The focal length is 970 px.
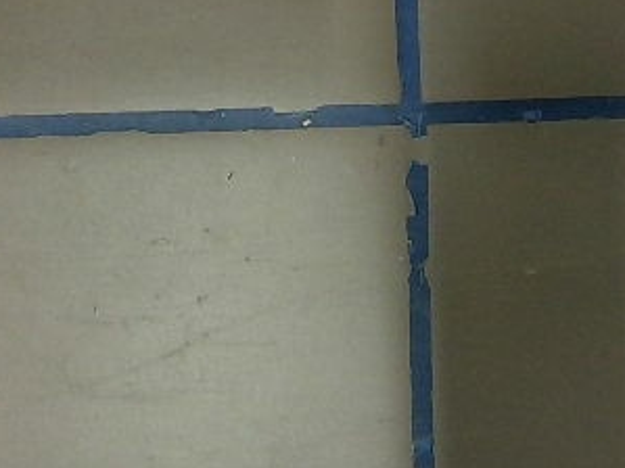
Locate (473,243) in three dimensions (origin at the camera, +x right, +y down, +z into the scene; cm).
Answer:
(7.4, 0.4, 44.3)

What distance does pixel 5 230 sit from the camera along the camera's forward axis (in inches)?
18.03

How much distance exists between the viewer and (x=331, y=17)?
16.81 inches

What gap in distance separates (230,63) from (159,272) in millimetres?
103

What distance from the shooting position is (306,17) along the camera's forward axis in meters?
0.428

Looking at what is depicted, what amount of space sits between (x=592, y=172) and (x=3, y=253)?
0.901 ft

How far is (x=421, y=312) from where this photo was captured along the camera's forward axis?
0.452 metres

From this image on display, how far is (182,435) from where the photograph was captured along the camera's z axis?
0.473 meters

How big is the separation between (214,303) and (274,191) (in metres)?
0.061

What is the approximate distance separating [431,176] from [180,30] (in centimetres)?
13.1

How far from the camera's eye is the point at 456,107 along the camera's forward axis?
1.415 feet

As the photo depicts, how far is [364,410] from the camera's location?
464mm

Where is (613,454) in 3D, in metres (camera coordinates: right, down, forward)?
(0.142, 0.104, 0.459)

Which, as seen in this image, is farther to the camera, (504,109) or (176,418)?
(176,418)

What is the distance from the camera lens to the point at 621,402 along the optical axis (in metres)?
0.454

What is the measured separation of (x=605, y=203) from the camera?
436mm

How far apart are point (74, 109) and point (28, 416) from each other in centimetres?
15.0

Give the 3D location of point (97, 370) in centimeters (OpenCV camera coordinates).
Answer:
(-10.2, 6.5, 46.9)

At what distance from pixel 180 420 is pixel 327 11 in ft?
0.673
